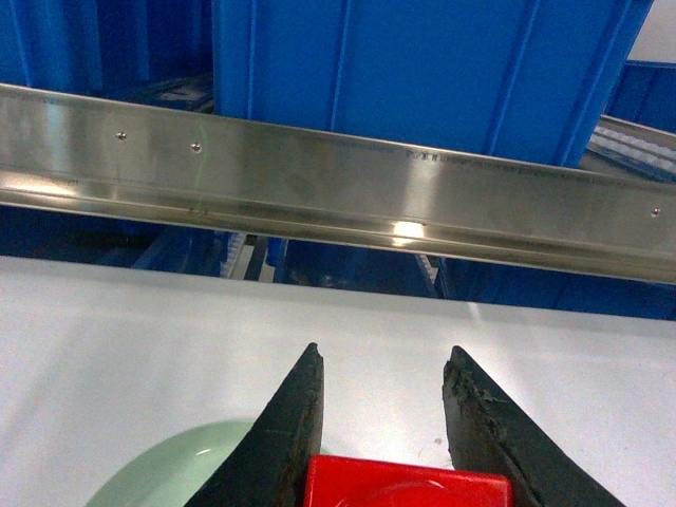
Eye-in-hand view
Give me the range from the camera to the steel rail at pixel (349, 202). (in cm) Roughly is fine. Tell me briefly.
Close to 36 centimetres.
What's the distance to the spot at (36, 64) from the camera position, in cm? Roughly is fine. Tell me briefly.
Around 30 centimetres.
In terms of distance to the camera, which is greater: the spot at (487, 320) or the spot at (129, 439)? Tell me briefly.
Farther: the spot at (487, 320)
How much distance separates the camera from the spot at (310, 455), in cm? Roughly is fine. Tell me briefly.
Approximately 8 centimetres.
